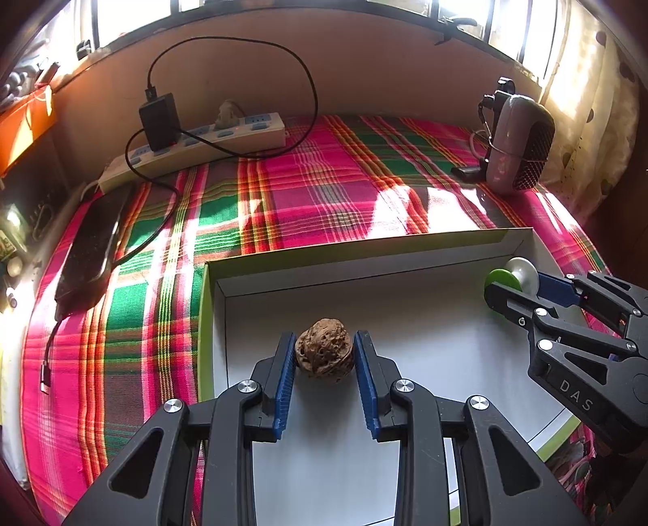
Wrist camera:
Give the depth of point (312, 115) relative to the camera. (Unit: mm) 344 millimeters
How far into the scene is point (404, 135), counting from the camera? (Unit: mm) 320 millimeters
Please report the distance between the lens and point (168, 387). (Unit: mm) 111 millimeters
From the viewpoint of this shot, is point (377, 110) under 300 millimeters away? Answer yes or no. No
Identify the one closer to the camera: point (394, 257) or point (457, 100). Point (394, 257)
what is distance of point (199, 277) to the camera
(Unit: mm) 154 millimeters
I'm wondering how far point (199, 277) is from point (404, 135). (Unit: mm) 339 millimeters
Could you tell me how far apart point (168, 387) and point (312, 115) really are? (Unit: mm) 402 millimeters
